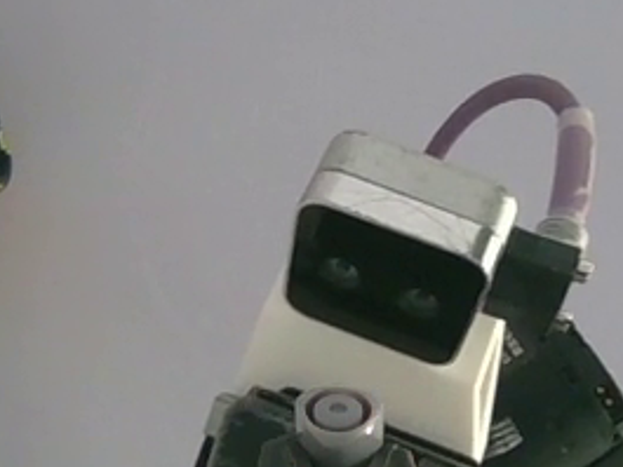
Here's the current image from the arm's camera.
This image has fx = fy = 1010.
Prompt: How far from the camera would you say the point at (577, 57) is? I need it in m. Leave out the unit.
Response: 0.742

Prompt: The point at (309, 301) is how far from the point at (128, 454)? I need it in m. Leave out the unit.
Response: 0.539

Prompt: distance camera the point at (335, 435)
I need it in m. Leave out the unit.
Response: 0.132

